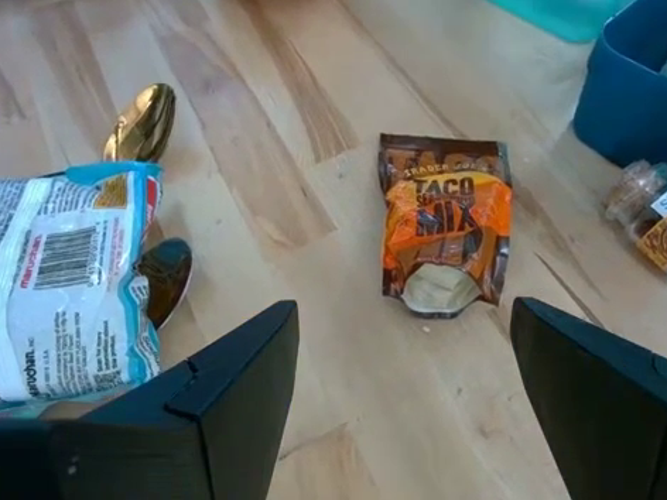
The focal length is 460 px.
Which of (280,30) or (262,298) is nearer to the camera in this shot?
(262,298)

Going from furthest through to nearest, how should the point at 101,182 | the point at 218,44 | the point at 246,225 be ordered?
the point at 218,44 → the point at 246,225 → the point at 101,182

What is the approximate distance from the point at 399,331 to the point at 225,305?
9.0 cm

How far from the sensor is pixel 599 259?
0.781 ft

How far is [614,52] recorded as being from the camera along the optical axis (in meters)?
0.222

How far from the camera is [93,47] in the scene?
354mm

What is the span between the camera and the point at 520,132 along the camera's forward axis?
28.5 cm

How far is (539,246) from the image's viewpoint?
245mm

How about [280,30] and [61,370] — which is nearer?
[61,370]

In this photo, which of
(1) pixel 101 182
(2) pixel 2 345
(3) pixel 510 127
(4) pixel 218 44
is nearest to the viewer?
(2) pixel 2 345

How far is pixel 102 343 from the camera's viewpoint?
19.6 cm

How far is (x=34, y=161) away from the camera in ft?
0.990

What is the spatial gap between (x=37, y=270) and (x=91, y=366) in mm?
47

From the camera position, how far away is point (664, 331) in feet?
0.710

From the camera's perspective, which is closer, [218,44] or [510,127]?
[510,127]

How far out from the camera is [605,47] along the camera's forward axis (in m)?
0.224

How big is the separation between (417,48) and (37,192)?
0.254 meters

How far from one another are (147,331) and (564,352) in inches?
7.49

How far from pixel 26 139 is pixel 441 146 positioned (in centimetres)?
26.7

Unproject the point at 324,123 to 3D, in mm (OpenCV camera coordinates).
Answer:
(-5, -82, 300)

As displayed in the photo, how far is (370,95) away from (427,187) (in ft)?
0.298

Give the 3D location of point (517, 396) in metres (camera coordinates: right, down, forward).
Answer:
(0.087, 0.069, 0.209)

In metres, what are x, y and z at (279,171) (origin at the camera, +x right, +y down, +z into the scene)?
(-0.032, -0.048, 0.284)
